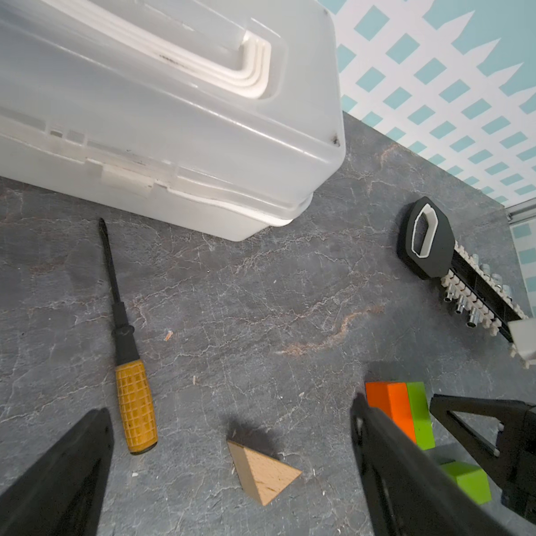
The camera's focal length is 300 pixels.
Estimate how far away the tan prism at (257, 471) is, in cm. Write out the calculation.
True size: about 3.1 cm
Opposite edges: (247, 493), (265, 455)
Size in the image = sqrt((265 - 247)^2 + (493 - 455)^2) = 42 px
Distance = focal length * true size / size in the image = 300 * 3.1 / 42 = 22.1 cm
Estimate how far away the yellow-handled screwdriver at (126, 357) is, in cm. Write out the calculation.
True size: about 16.1 cm
Opposite edges: (100, 220), (145, 451)
Size in the image = sqrt((145 - 100)^2 + (451 - 220)^2) = 235 px
Distance = focal length * true size / size in the image = 300 * 16.1 / 235 = 20.6 cm
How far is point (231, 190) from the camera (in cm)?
20.4
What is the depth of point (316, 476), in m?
0.27
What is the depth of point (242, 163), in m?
0.18
